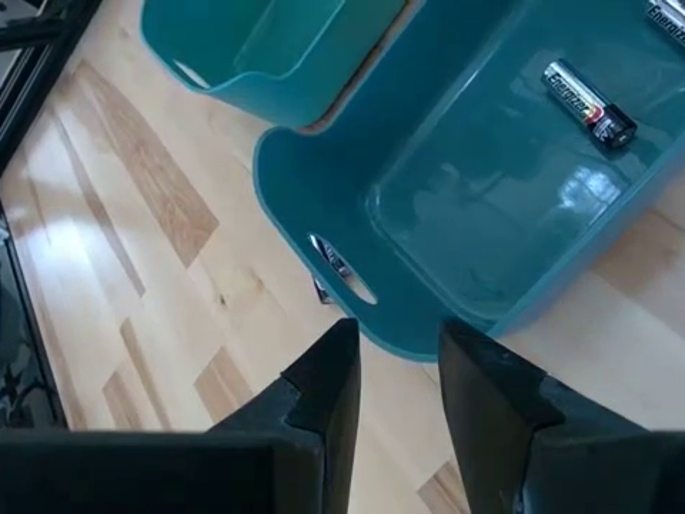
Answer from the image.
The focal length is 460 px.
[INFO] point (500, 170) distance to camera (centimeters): 23
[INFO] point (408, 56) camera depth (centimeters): 23
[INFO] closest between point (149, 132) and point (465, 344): point (465, 344)
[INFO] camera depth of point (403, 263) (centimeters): 24
